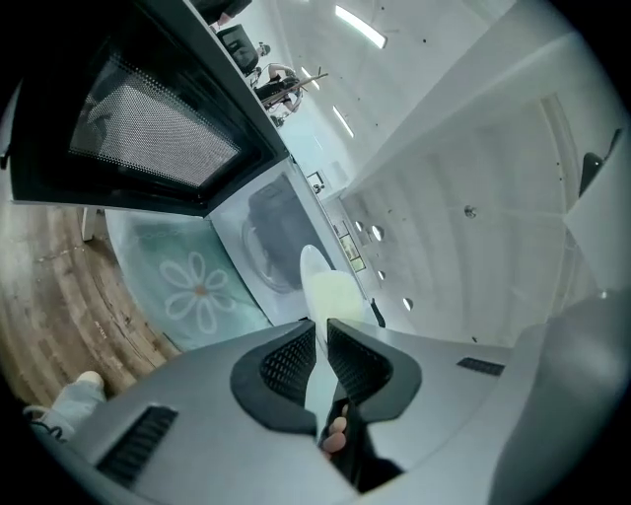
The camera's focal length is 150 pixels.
- So how far away from us is pixel (x=211, y=244) in this picture?
a) 11.9 inches
b) 7.6 inches
- a
- Which one's further back, pixel (x=443, y=287) or pixel (x=215, y=238)?
a) pixel (x=443, y=287)
b) pixel (x=215, y=238)
- a
- Where along the depth axis is pixel (x=272, y=305), counting from the camera?
a) 24.7 inches
b) 44.5 inches
c) 7.6 inches
d) 13.7 inches
- d
- Say the depth of pixel (x=242, y=281).
a) 8.5 inches
b) 13.6 inches
- b
- How far is pixel (x=230, y=260) from me, looking through this camera?
a) 4.5 inches
b) 13.3 inches
c) 9.3 inches
d) 6.5 inches
- b
